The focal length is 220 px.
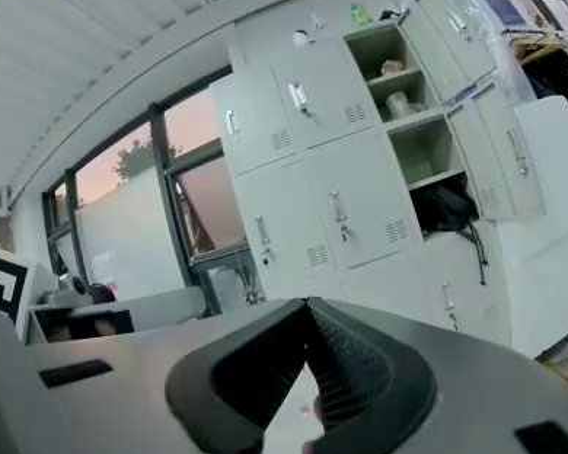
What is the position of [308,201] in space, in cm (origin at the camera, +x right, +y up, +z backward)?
(8.4, 8.9, -76.9)

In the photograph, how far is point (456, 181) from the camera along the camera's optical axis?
0.732 meters

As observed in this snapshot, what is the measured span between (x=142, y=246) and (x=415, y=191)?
2.202 meters

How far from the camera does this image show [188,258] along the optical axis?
68.79 inches

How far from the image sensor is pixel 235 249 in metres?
1.661

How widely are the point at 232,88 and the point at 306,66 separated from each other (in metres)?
0.324

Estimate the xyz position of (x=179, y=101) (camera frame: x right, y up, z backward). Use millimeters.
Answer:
(-961, 1091, -1695)

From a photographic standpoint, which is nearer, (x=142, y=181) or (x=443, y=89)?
(x=443, y=89)

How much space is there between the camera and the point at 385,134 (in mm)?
679

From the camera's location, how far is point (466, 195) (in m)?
0.689

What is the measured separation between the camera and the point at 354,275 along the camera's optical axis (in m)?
0.753

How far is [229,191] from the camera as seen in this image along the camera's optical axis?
1.674 m

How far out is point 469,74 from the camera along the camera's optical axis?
1.503ft

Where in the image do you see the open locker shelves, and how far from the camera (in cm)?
(428, 152), 93.5 cm

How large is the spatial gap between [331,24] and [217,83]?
97.3cm

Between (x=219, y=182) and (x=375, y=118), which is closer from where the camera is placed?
(x=375, y=118)

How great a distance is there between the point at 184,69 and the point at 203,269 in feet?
5.447

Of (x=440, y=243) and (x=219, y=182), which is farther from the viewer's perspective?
(x=219, y=182)
